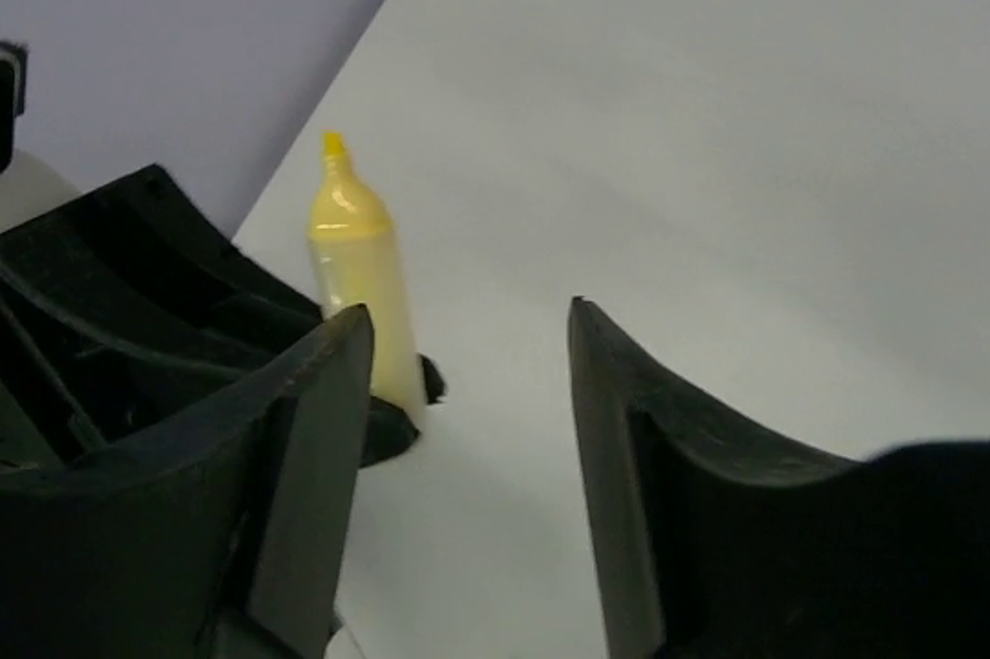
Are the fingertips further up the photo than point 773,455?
Yes.

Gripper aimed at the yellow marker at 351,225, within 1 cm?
No.

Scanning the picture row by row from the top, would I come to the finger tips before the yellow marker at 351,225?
No.

